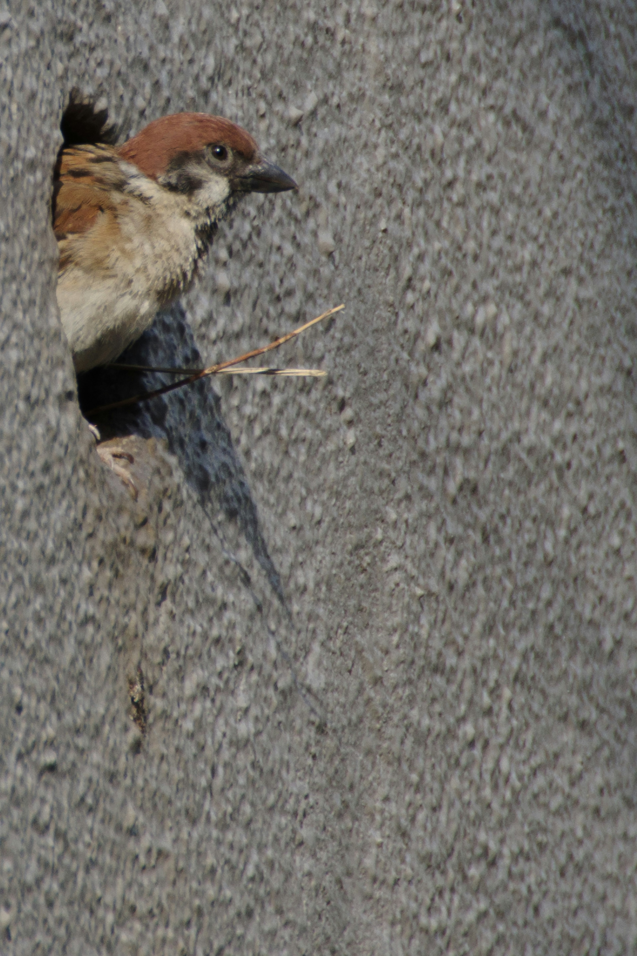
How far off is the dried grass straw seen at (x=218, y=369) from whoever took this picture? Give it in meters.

About 0.308 meters

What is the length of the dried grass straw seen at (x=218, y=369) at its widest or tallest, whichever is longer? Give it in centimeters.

About 5.3 centimeters

